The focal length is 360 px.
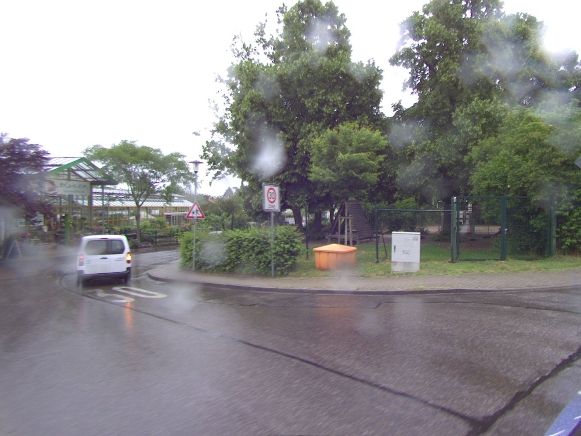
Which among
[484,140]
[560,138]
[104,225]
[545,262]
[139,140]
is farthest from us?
[104,225]

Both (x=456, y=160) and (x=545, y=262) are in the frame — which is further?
(x=456, y=160)

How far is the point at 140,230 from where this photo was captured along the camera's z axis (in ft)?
105

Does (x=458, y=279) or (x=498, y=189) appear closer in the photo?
(x=458, y=279)

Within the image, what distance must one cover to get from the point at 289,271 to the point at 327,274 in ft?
5.43

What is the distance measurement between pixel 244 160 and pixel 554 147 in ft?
48.3

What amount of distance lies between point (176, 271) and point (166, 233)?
17680 mm

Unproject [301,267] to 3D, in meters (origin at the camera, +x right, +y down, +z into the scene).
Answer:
(0.39, 1.66, 12.47)

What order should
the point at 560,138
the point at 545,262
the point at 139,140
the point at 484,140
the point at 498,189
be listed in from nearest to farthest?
the point at 545,262 < the point at 560,138 < the point at 498,189 < the point at 484,140 < the point at 139,140

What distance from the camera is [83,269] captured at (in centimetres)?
1291

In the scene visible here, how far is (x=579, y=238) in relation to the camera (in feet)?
36.1

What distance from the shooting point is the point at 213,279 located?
1294cm

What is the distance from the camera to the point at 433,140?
1869cm

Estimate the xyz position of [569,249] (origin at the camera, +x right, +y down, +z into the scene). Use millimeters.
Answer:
(8949, 957, 11342)

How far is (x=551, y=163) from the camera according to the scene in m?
11.3

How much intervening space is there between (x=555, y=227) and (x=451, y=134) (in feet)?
29.6

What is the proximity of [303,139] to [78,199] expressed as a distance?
23.4 m

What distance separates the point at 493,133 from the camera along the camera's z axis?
51.9ft

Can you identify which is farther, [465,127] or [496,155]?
[465,127]

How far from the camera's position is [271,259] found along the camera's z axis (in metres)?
12.9

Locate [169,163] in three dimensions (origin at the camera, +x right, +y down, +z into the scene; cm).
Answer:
(-920, -399, 2757)

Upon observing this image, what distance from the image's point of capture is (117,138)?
98.8ft

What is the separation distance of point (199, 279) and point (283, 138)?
29.2 feet
